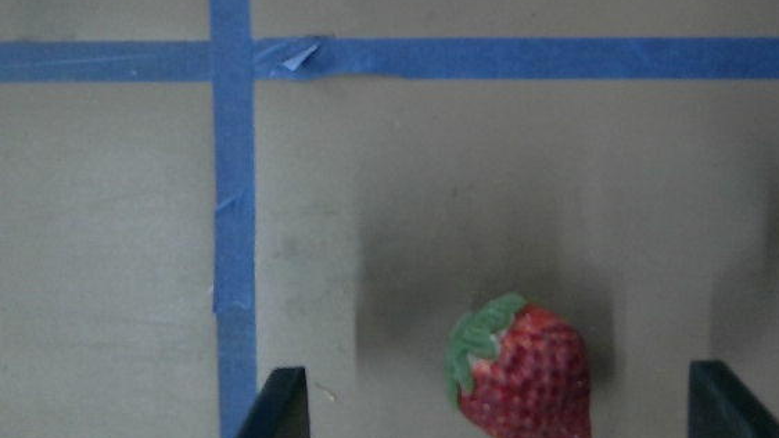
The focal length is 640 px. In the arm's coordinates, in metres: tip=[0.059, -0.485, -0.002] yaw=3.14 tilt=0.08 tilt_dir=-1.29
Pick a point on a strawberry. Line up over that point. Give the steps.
Strawberry: at (519, 379)
Where the gripper would land: (494, 380)
Error right in the picture ≈ 0.005 m
Error up in the picture ≈ 0.011 m
Picture right, in the arm's axes = (cos(yaw), sin(yaw)) = (cos(3.14), sin(3.14)) = (-1.000, 0.002)
Picture up, in the arm's axes = (-sin(yaw), cos(yaw)) = (-0.002, -1.000)
Move = error right × picture right + error up × picture up = 0.005 × (-1.000, 0.002) + 0.011 × (-0.002, -1.000) = (-0.005, -0.011) m
Goal = tip + move = (0.059, -0.485) + (-0.005, -0.011) = (0.054, -0.496) m
Length of the move = √((-0.005)² + (-0.011)²) = 0.012 m
Lined up before the move (within 0.02 m)? 0.012 < 0.02, so yes
